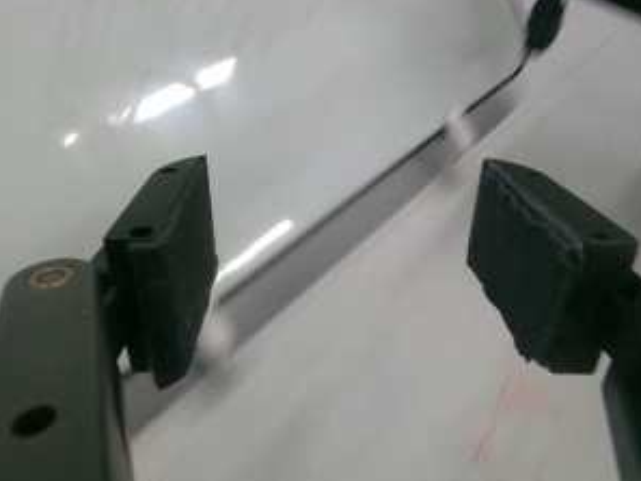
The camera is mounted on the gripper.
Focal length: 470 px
How far do you reckon the point at [540, 393] is from the point at [18, 298], in mm? Return JSON. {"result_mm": 203}
does the point at [324, 328] exceed 500 millimeters in distance from the camera
Return JSON. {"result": false}
Tell me the distance between the point at [65, 50] and the point at [324, 328]. [mm] Return JSON. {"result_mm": 145}
Depth check: which is nearer the camera, the point at [14, 113] or the point at [540, 393]? Return JSON. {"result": "point at [14, 113]"}
The point at [18, 298] vs the point at [240, 180]: is the first one farther from the camera? Return JSON. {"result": false}
Camera distance of the point at [367, 266], in mm? Return JSON. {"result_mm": 232}
how far away is the point at [65, 50] from the camera in this shot
[mm] Return JSON. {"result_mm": 151}
